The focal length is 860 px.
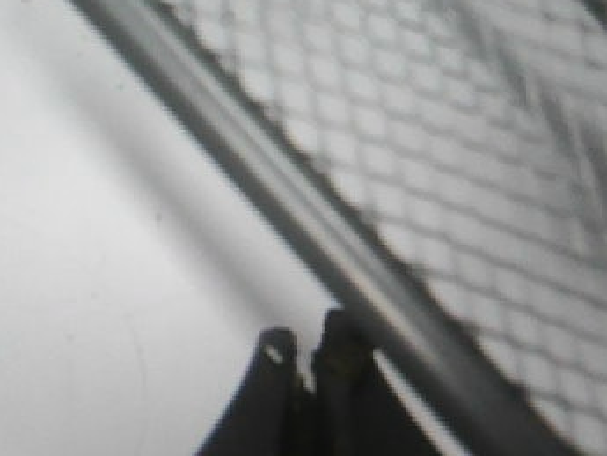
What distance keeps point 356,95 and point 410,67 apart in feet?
0.043

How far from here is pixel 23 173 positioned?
0.169 metres

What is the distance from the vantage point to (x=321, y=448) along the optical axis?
92 millimetres

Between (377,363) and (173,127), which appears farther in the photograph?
(173,127)

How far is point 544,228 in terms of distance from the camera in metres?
0.173

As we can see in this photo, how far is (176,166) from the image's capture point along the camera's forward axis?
17.0 centimetres

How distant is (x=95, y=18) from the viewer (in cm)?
14.3

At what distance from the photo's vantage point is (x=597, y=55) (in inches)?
7.03

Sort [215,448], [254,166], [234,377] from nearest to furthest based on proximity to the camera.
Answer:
[215,448] < [254,166] < [234,377]

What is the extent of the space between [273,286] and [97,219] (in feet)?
0.120

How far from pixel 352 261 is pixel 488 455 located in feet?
0.123

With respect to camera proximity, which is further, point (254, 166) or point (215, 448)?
point (254, 166)

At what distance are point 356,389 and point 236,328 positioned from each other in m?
0.074

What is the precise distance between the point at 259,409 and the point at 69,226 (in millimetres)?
88

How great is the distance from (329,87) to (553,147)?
0.047m

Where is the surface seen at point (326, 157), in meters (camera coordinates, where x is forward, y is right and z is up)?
(0.172, 0.005, 0.014)

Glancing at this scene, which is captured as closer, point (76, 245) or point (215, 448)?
point (215, 448)

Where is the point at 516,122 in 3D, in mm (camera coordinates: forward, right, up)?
(176, 43, 22)

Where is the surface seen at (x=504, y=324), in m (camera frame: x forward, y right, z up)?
(0.169, 0.038, -0.018)

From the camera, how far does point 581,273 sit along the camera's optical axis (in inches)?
6.75

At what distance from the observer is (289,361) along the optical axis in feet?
0.334

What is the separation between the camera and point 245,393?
0.313ft

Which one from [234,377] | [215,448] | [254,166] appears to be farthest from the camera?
[234,377]
